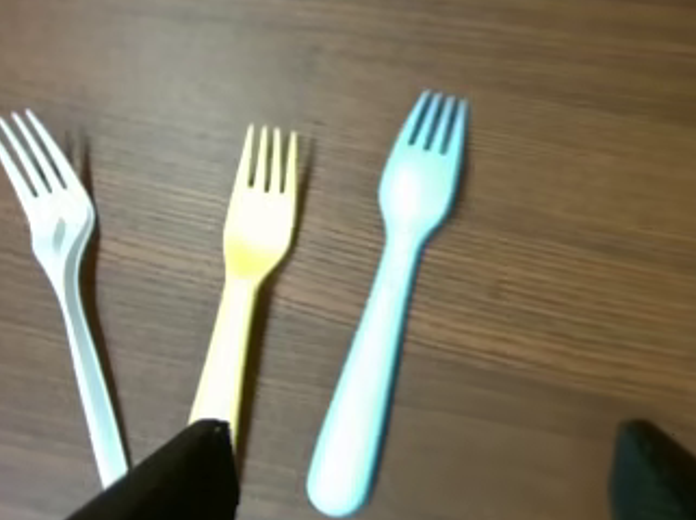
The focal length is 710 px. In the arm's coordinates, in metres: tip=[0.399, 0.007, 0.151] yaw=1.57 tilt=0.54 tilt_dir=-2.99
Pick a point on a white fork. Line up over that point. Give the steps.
White fork: pixel (55, 200)
Where the gripper would land: (467, 330)
Error right in the picture: about -0.160 m
Error up in the picture: about 0.048 m
Picture right, in the arm's axes = (cos(yaw), sin(yaw)) = (cos(1.57), sin(1.57)) = (0.001, 1.000)
Picture up, in the arm's axes = (-sin(yaw), cos(yaw)) = (-1.000, 0.001)
Move = error right * picture right + error up * picture up = -0.160 * (0.001, 1.000) + 0.048 * (-1.000, 0.001) = (-0.048, -0.160) m
Goal = tip + move = (0.399, 0.007) + (-0.048, -0.160) = (0.351, -0.153) m
Distance to move = sqrt((-0.048)^2 + (-0.160)^2) = 0.167 m
Already lined up (within 0.02 m)? 0.167 >= 0.02, so no
